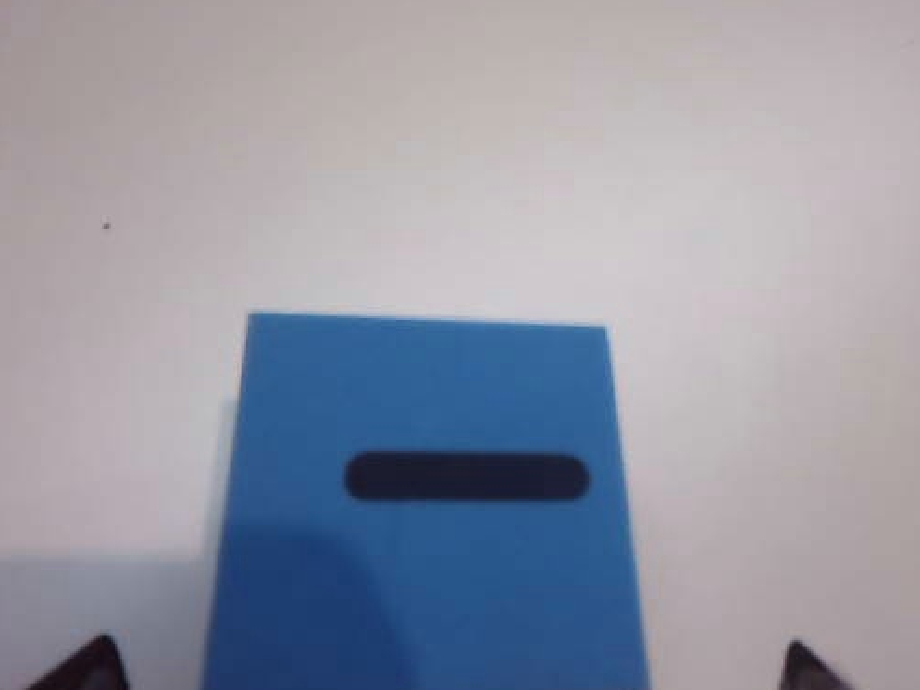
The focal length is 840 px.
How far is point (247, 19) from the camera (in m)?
0.208
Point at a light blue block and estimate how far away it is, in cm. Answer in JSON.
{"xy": [422, 517], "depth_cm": 10.4}
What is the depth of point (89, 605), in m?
0.139
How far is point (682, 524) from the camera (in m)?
0.163
